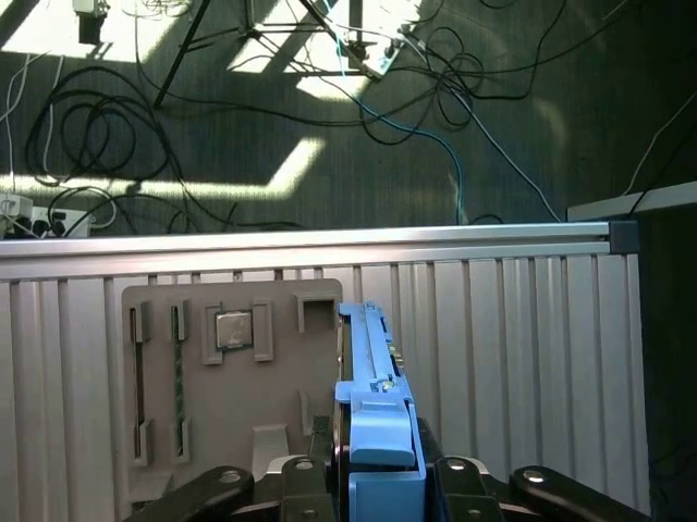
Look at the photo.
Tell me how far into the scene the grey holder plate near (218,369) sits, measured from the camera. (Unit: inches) about 16.1 in
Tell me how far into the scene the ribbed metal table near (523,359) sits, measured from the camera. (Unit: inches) about 18.8 in
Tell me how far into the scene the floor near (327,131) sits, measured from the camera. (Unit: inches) about 50.8 in
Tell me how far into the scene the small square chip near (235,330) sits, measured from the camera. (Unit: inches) about 16.0 in
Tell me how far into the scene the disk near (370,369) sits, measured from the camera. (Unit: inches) about 6.3 in
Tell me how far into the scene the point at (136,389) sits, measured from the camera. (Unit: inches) about 15.2 in
